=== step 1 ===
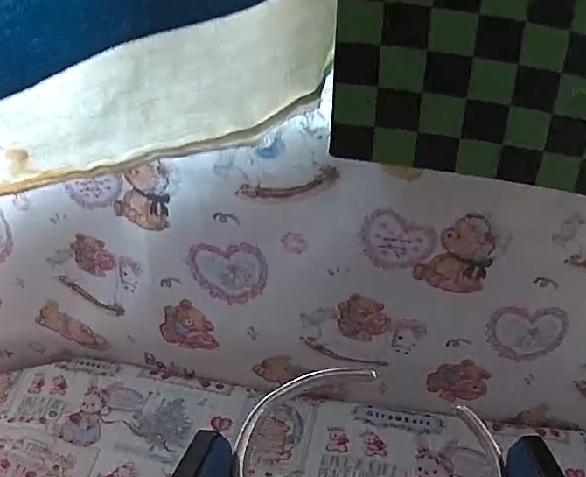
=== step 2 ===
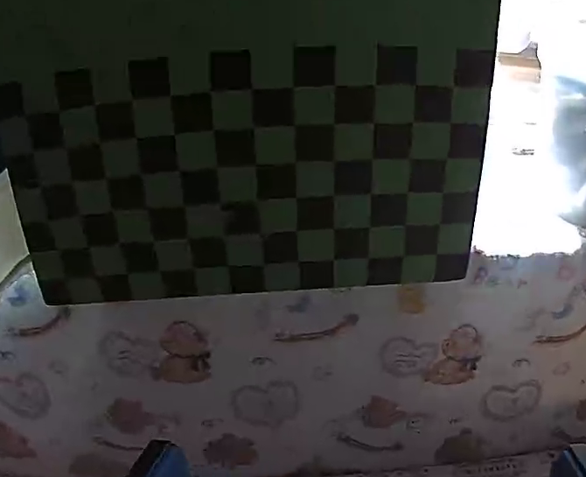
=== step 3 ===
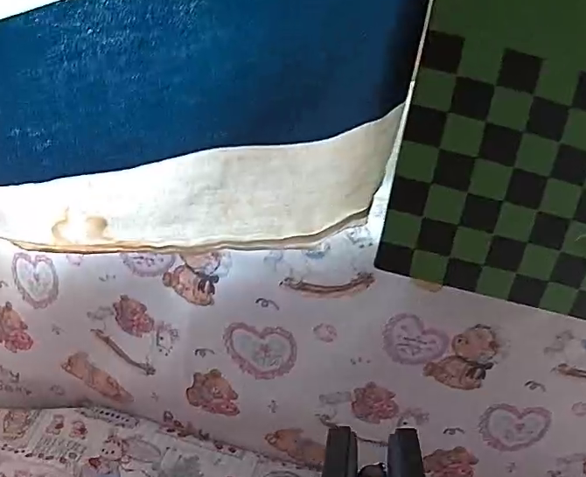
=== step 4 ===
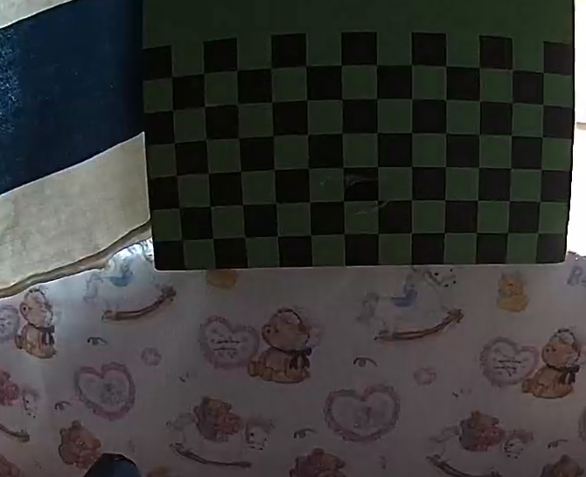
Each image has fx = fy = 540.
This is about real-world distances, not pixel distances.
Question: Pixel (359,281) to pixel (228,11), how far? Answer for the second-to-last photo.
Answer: Around 12.8 centimetres

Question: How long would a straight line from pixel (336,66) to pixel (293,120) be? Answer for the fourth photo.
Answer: Around 2.6 centimetres

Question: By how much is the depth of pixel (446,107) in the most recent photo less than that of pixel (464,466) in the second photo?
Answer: 8.5 centimetres

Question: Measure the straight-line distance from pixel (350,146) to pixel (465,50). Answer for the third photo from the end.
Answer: Around 5.1 centimetres

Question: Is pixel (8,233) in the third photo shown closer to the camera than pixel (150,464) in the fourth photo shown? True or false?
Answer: True

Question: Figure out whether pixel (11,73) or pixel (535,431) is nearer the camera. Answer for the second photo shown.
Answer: Pixel (11,73)

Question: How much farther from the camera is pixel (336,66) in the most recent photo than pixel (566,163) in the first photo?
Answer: 4.5 centimetres

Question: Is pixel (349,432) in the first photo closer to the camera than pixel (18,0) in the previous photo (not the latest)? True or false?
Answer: False

